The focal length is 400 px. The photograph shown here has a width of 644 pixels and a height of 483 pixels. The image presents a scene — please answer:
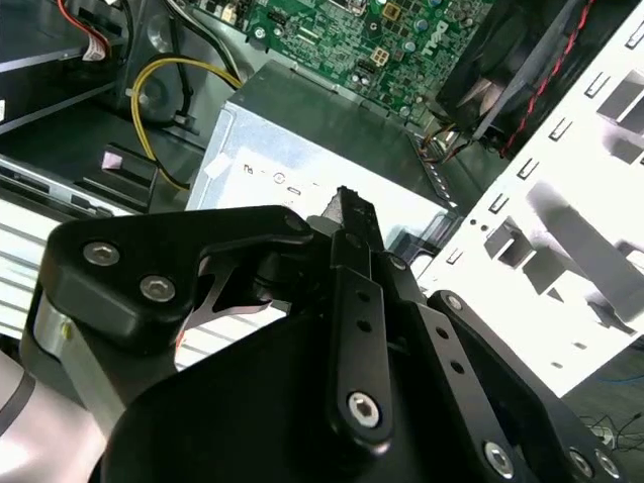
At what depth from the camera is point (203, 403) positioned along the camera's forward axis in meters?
0.062

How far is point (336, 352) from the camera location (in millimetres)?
74

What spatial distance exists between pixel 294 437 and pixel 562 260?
412 mm

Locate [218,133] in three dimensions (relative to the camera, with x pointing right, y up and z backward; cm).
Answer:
(-5.3, 5.6, -20.6)

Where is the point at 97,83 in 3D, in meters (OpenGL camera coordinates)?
(-0.174, 0.122, -0.305)

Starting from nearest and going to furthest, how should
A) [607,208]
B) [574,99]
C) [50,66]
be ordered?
[574,99]
[50,66]
[607,208]

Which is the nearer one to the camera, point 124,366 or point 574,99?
point 124,366

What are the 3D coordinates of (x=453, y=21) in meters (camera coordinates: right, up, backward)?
(0.099, 0.166, -0.298)

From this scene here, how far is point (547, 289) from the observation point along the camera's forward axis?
39.2cm

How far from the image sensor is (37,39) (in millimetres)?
242

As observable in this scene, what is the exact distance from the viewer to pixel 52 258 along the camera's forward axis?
0.072 m

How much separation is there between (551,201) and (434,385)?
36.7 centimetres

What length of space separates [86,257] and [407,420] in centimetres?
6.8

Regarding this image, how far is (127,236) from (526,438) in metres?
0.097

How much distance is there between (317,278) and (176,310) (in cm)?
4.6

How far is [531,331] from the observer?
48.0cm

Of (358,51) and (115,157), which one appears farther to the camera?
(358,51)

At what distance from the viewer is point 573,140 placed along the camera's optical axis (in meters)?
0.351

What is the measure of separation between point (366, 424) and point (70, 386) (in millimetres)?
63

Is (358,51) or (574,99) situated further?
(358,51)

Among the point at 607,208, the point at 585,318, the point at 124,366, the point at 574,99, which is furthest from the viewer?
the point at 585,318

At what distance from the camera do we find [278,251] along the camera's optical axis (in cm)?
11.1

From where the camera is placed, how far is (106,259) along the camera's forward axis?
0.249ft
